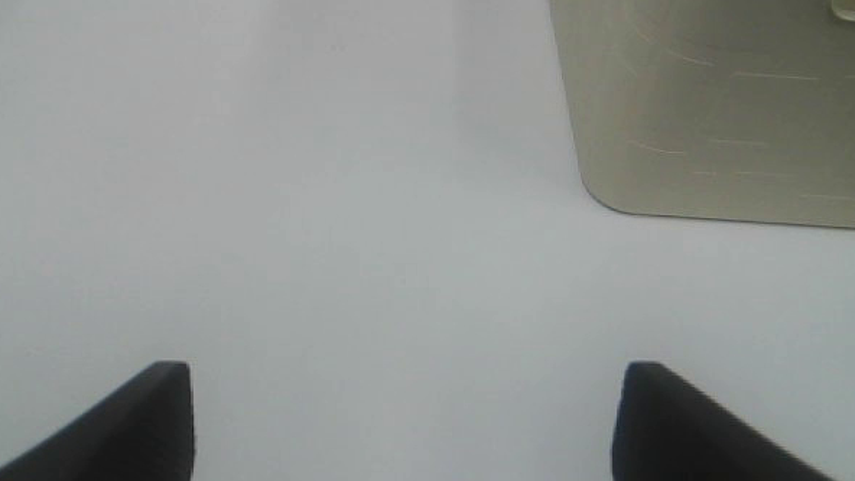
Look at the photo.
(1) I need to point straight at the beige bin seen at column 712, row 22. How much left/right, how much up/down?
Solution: Needs 14.3cm right and 4.2cm up to point at the beige bin.
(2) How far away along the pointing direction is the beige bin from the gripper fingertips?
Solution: About 23.5cm along the axis.
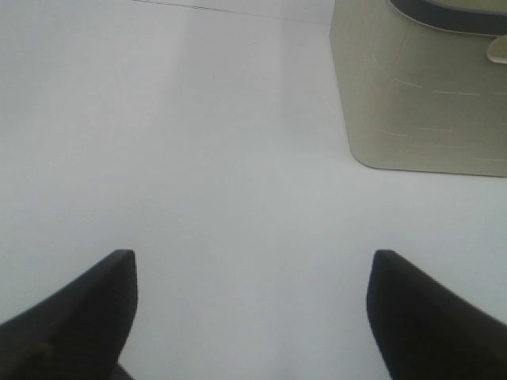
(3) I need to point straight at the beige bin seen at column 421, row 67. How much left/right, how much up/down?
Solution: Needs 14.4cm right and 3.8cm up to point at the beige bin.
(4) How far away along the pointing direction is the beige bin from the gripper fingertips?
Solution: About 23.7cm along the axis.
